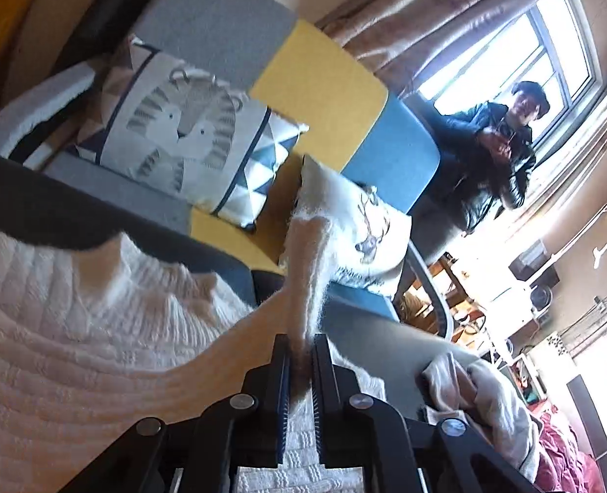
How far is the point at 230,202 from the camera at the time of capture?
705mm

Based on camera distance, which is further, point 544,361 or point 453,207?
point 544,361

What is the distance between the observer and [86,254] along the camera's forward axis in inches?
8.06

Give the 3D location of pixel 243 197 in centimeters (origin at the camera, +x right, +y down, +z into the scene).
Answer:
(-14.5, -12.0, 71.4)

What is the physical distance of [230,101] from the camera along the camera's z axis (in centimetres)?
62.4

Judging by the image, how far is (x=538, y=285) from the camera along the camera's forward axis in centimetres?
203.6

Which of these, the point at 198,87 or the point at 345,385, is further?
the point at 198,87

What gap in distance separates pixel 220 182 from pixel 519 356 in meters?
3.078

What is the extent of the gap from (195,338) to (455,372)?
20.83 inches

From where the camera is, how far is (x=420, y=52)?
813 mm

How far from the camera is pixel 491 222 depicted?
5.214ft

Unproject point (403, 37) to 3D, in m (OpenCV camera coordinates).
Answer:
(0.332, -0.697, 0.784)

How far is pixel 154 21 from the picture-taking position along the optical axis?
520mm

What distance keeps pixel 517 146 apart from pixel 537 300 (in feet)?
5.914

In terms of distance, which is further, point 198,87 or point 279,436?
point 198,87

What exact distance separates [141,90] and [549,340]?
3.504m

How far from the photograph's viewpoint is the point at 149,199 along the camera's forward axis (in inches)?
23.94

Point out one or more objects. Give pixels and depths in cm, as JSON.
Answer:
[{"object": "person", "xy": [493, 155], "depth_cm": 99.4}]
